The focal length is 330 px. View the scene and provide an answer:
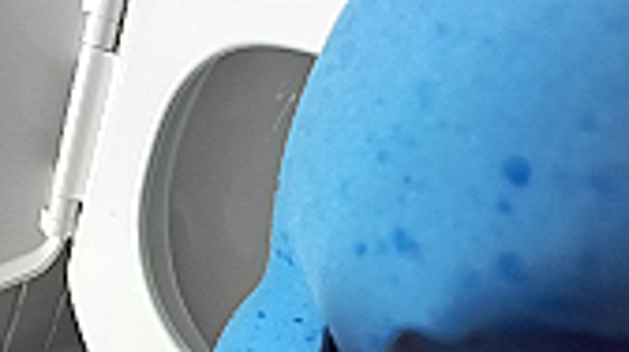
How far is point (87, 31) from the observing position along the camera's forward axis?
0.831ft

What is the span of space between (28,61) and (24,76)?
1.2 centimetres

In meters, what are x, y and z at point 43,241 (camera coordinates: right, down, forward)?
(-0.235, 0.056, 0.290)

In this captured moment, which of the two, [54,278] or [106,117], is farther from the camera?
[54,278]

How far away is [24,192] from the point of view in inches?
10.71

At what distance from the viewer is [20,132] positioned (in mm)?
258

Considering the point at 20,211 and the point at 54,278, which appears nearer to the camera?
the point at 20,211

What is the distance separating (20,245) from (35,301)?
1.736 feet

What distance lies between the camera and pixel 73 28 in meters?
0.251

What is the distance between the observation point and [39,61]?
0.816 ft

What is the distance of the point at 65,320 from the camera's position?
0.743m

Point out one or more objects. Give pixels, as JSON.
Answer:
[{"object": "sponge", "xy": [469, 177]}, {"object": "seat ring", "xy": [121, 189]}]

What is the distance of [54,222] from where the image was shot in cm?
28.2

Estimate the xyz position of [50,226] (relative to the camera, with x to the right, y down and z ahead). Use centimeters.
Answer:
(-22.2, 4.1, 28.3)

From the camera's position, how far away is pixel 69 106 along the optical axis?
266 millimetres

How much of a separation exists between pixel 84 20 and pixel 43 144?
0.346 ft

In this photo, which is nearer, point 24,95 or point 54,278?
point 24,95

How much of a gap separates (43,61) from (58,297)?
65.7 cm
